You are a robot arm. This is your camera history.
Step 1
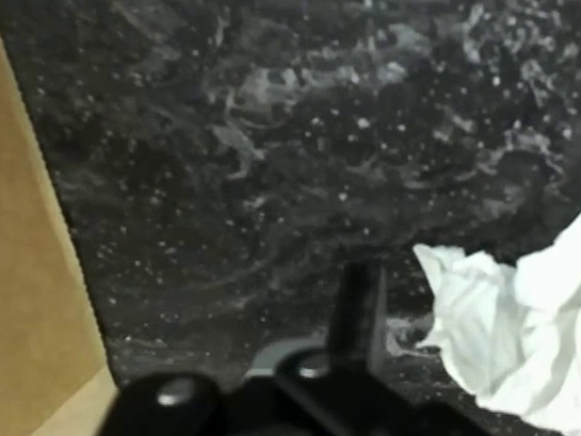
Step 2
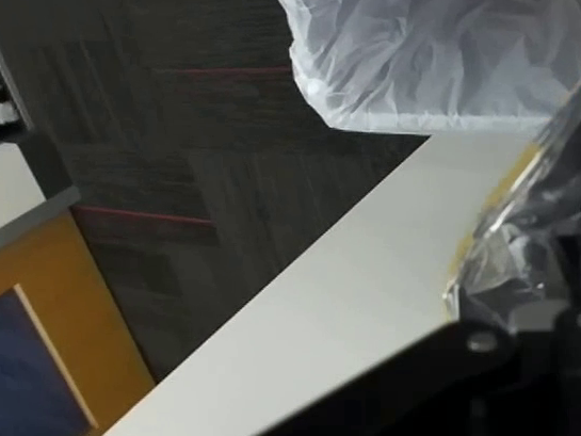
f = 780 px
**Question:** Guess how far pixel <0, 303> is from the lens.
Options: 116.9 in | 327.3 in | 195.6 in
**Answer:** 116.9 in

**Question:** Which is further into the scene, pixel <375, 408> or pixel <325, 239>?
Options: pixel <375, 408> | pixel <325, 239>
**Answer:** pixel <325, 239>

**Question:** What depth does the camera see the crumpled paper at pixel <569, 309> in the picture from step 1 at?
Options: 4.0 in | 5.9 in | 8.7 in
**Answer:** 5.9 in

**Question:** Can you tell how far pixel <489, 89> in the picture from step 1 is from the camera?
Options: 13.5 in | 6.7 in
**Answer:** 6.7 in

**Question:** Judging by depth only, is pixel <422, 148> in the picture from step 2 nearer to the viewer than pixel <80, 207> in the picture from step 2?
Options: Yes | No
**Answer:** Yes

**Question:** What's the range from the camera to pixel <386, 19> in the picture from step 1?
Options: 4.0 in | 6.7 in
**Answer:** 6.7 in

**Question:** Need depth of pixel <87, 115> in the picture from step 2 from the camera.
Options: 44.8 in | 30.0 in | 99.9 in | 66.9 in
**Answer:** 99.9 in

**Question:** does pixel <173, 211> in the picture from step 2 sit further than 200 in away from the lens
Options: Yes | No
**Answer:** No

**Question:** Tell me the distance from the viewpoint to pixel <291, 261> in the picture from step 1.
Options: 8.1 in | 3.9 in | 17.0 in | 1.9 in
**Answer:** 8.1 in

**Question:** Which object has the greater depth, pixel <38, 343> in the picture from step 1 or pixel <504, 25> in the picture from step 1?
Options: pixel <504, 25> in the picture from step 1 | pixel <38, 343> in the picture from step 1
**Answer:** pixel <38, 343> in the picture from step 1

